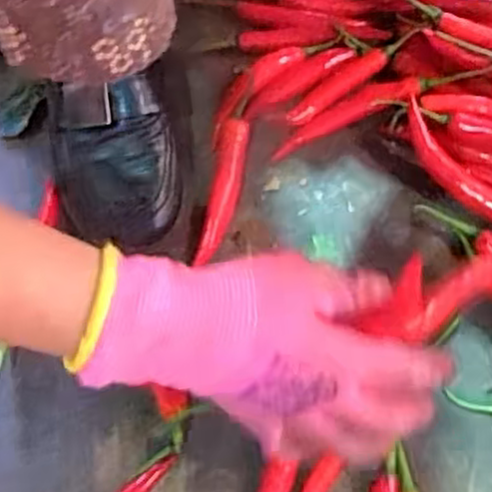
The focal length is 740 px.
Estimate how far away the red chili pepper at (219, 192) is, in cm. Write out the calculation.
Endpoints: (237, 117), (207, 263)
Actual size ~ 10.7 cm
Size in the image = sqrt((237 - 207)**2 + (263 - 117)**2) = 149 px
Distance = focal length * actual size / size in the image = 740 * 10.7 / 149 = 53.1 cm
